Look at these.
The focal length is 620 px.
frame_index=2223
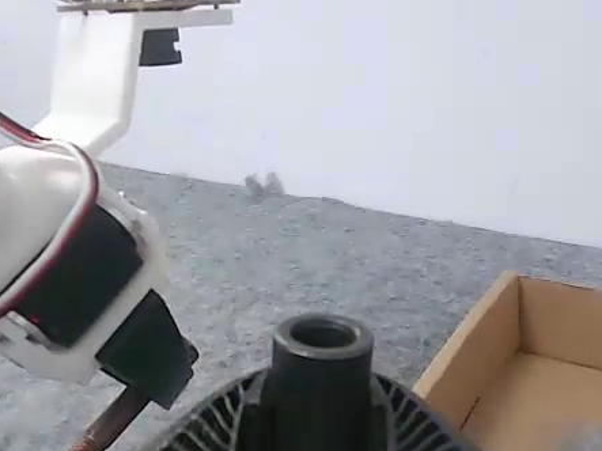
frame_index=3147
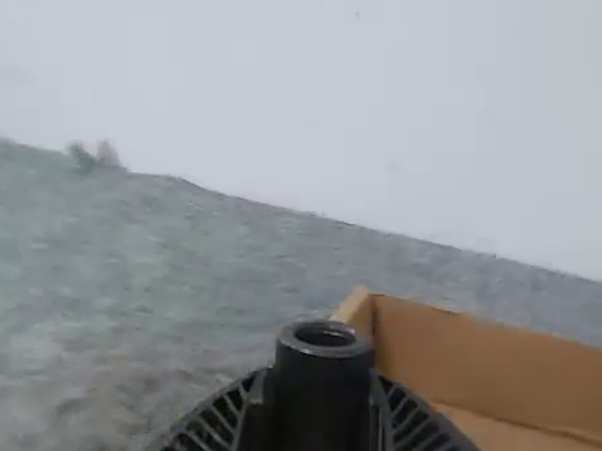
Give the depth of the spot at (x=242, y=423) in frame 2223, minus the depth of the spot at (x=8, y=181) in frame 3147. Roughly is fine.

-33 cm

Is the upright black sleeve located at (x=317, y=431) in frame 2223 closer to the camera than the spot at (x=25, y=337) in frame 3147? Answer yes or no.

Yes

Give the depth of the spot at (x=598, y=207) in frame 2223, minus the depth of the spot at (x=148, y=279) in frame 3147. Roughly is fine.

7 cm

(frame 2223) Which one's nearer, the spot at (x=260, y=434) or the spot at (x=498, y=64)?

The spot at (x=260, y=434)

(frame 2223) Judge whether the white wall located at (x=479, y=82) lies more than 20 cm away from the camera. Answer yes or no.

Yes

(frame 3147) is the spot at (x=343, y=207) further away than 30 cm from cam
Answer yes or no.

Yes

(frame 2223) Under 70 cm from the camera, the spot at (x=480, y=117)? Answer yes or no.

Yes

